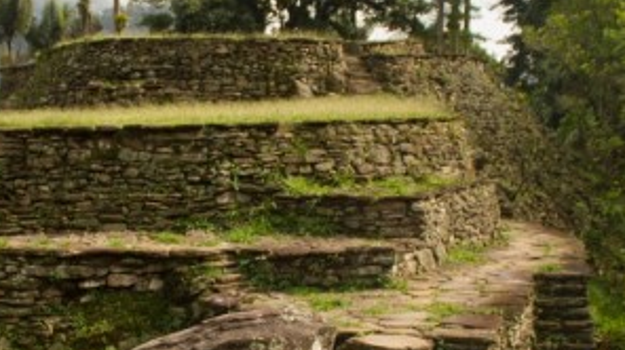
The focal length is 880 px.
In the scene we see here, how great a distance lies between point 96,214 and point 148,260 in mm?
1804

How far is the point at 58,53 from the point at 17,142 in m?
7.52

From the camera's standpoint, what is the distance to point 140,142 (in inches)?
411

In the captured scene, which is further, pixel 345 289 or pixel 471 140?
pixel 471 140

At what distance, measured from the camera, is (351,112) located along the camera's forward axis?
12631mm

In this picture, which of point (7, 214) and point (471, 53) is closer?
point (7, 214)

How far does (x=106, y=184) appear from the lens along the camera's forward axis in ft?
33.4

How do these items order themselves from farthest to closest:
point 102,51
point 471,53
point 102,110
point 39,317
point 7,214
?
point 471,53 > point 102,51 > point 102,110 > point 7,214 > point 39,317

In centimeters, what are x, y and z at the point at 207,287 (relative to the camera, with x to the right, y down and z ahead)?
(-101, 108, 830)

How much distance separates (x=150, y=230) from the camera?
986cm

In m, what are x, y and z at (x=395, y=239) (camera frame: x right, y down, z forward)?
(0.91, 0.74, 10.20)

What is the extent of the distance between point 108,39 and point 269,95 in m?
3.38

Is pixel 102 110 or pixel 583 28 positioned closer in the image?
pixel 102 110

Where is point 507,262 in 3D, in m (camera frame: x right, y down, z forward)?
(2.47, 1.15, 11.85)

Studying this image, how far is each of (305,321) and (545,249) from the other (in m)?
10.0

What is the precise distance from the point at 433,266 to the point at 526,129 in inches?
475

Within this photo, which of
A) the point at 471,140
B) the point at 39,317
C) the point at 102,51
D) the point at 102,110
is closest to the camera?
the point at 39,317

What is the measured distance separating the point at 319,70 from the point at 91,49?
4.47 m

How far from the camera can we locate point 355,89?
1808 centimetres

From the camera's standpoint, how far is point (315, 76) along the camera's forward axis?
17.3 m

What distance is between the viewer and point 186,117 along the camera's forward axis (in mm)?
11699

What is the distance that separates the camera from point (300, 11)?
83.4ft

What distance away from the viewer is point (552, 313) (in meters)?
10.1
